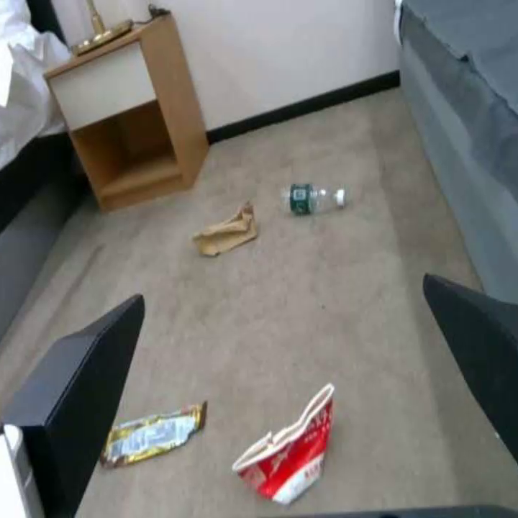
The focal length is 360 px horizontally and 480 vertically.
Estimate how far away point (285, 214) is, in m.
1.02
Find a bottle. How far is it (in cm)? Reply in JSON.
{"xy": [306, 198], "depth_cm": 96.0}
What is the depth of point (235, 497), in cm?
53.7
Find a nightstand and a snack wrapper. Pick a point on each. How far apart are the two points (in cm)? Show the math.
Nightstand: at (126, 96), depth ≈ 119.9 cm
Snack wrapper: at (279, 466), depth ≈ 52.1 cm
Offset across the image ≈ 79.8 cm
Depth offset = 119.9 - 52.1 = 67.8 cm
Total distance = √(offset across the image² + depth offset²) = √(79.8² + 67.8²) = 104.7 cm
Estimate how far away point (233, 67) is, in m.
1.44
